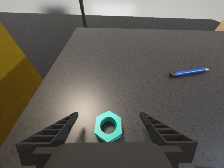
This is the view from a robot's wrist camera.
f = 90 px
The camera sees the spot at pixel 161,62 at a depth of 28 cm.
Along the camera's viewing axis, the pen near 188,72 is 24 cm out.
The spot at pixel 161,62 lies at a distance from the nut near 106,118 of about 24 cm.
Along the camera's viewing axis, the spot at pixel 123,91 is 20 cm out.
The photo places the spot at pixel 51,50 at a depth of 180 cm.
